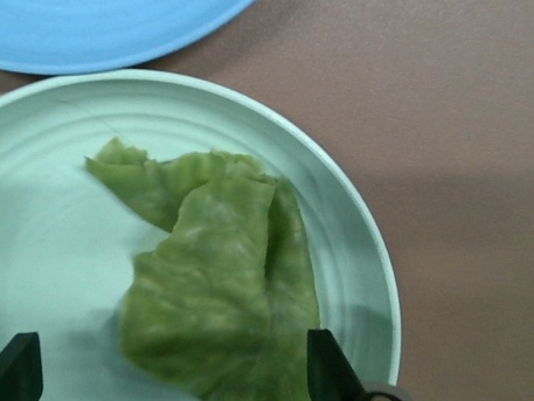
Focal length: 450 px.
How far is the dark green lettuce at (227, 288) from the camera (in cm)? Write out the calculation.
True span ≈ 8.0 cm
Opposite edges: (122, 309), (312, 272)
Apparent span = √((312 - 122)² + (309 - 272)²) = 194 px
Distance from the camera = focal length · true span / apparent span = 450 · 8.0 / 194 = 18.6 cm
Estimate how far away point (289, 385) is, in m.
0.18
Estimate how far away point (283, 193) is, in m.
0.18
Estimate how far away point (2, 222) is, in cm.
18.4
